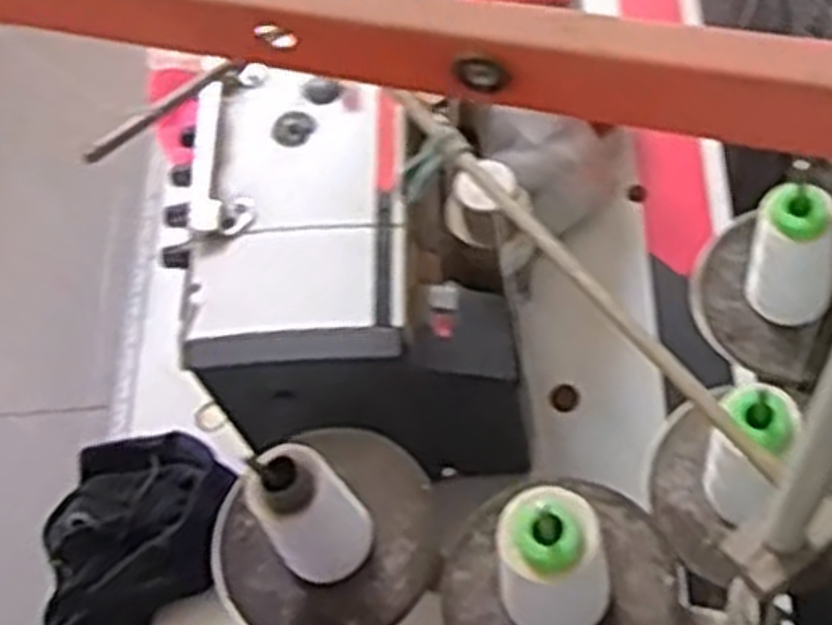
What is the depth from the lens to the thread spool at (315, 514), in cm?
59.0
